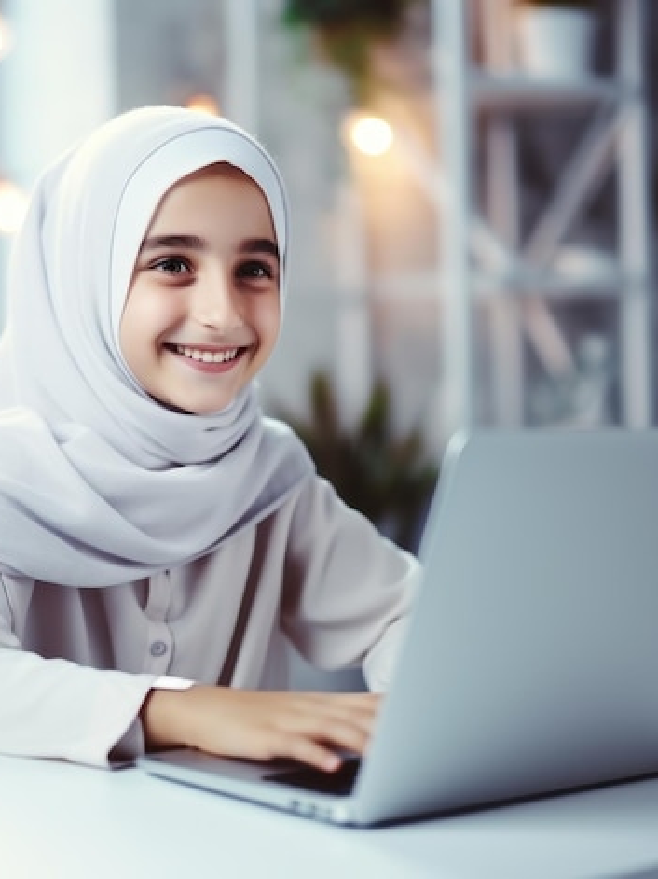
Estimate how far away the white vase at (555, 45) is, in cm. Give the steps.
Endpoints: (516, 36), (594, 36)
Actual size ≈ 17.6 cm
Apparent size = 594 − 516 = 78 px
Focal length ≈ 1650 px
Depth = focal length × actual size ÷ apparent size = 1650 × 17.6 ÷ 78 = 372.3 cm
